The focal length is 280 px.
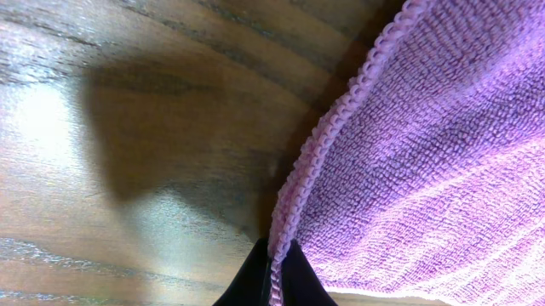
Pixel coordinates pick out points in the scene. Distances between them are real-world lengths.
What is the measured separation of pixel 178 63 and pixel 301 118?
0.108 ft

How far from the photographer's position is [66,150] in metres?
0.063

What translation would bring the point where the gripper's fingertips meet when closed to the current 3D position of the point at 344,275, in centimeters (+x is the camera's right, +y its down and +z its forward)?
(2.8, 1.4, 1.3)

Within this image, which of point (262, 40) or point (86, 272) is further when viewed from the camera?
point (86, 272)

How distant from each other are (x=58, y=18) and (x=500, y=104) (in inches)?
4.57

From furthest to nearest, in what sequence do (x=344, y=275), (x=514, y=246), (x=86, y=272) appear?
(x=514, y=246) → (x=344, y=275) → (x=86, y=272)

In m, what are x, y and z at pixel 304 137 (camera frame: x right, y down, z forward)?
(0.008, -0.005, 0.077)

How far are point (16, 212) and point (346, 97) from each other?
0.087 meters

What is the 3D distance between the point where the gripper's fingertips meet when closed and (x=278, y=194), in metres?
0.023

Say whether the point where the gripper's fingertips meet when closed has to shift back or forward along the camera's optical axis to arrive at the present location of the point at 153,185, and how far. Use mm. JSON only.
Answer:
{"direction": "back", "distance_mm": 22}

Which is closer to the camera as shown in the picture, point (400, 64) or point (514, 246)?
point (400, 64)

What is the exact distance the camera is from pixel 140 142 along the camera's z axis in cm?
6.6

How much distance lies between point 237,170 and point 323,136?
0.026 meters

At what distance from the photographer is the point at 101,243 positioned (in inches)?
3.15

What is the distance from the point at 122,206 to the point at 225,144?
3.3 cm

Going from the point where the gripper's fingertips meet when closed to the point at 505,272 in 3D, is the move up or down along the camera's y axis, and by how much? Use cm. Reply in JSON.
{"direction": "down", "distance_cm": 2.9}

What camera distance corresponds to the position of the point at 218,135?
70 mm

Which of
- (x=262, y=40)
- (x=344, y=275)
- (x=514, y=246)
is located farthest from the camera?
(x=514, y=246)

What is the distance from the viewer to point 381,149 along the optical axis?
83mm

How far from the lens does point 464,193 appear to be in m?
0.103

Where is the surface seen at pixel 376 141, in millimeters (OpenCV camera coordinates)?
(30, -4, 82)

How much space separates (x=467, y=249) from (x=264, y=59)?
123 mm

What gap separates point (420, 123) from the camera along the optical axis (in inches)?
3.24

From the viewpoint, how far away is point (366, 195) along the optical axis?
0.295ft

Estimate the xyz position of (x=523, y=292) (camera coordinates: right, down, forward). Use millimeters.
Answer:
(145, 81, 160)

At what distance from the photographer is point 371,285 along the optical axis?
0.116 metres
